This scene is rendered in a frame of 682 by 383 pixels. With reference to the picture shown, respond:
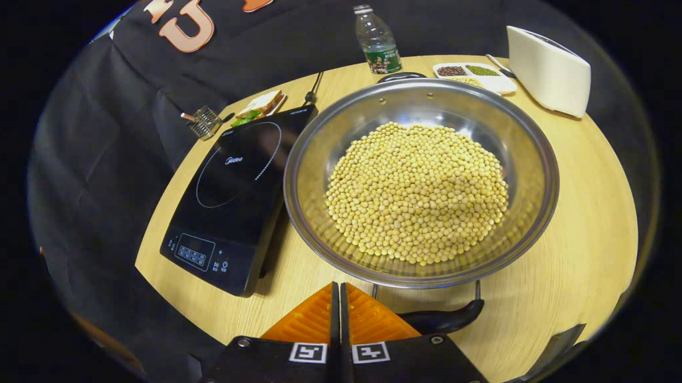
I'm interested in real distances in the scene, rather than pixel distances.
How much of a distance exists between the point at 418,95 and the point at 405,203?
0.519ft

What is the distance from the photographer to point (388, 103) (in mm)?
251

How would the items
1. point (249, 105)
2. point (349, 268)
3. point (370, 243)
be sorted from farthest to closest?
point (249, 105) → point (370, 243) → point (349, 268)

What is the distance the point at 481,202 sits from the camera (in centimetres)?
17.3

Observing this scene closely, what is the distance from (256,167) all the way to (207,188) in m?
0.101

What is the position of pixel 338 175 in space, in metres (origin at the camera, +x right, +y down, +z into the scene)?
(-0.003, -0.021, 0.251)

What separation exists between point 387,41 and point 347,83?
190 millimetres

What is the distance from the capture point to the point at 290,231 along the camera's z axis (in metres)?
0.250

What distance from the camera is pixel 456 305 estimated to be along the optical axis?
0.144 metres

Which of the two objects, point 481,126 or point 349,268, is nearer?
point 349,268

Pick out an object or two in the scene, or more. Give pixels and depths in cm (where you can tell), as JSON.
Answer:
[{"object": "white toaster", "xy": [549, 71]}, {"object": "wide steel pot", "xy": [528, 169]}, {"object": "sandwich", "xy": [261, 105], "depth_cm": 43.5}, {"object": "black induction cooktop", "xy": [236, 196], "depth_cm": 24.8}, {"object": "plastic bottle", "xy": [377, 42], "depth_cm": 25.3}]

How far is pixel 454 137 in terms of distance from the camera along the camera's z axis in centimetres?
22.2

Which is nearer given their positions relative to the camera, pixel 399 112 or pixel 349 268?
pixel 349 268

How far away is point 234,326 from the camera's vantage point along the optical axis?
19.0 centimetres

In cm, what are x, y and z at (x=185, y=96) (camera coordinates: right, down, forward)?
(-65.9, -46.3, 62.9)

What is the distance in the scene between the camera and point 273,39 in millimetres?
492

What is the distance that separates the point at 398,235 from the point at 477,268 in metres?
0.087

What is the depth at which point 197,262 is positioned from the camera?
0.201 meters
